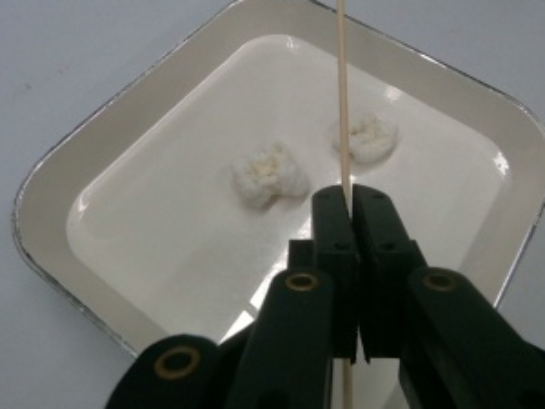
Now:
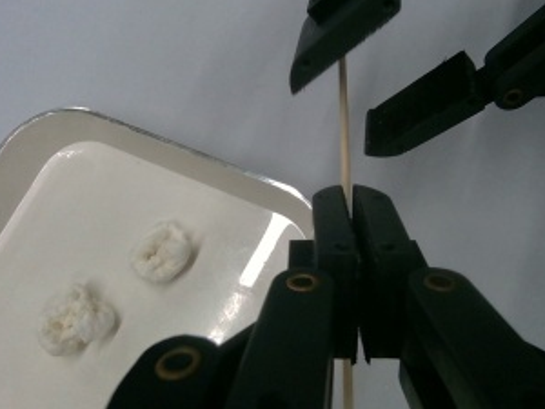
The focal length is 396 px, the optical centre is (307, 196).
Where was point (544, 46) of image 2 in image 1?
moved
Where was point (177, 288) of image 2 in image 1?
[373, 172]
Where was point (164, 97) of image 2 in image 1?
[362, 19]
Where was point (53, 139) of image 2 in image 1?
[262, 22]
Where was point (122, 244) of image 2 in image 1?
[317, 124]
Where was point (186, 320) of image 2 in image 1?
hidden
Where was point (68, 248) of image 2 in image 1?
[259, 116]
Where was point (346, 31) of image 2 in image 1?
moved
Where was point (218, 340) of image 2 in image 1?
[416, 229]
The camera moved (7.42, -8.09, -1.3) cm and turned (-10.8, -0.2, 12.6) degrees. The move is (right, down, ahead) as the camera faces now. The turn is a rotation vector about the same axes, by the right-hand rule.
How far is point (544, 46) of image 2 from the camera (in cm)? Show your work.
Match in image 1: it moved, so can't triangulate
Depth by eye ≈ 10.6 cm
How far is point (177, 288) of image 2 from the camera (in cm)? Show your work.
Match in image 1: (373, 172)
Lens distortion: small
With the camera's turn undone = (373, 172) rotated by (10.8, 0.2, -12.6) degrees = (361, 81)
Disparity in y = 81 - 288 = -207 px
Pixels from centre = 81 - 196 = -115 px
Depth = (focal length * move down - pixels from centre * move ahead) / disparity = (396 * (-8.09) - (-115) * (-1.3)) / (-207) = (-3203.64 - 149.5) / (-207) = -3353.14 / (-207) = 16.2 cm
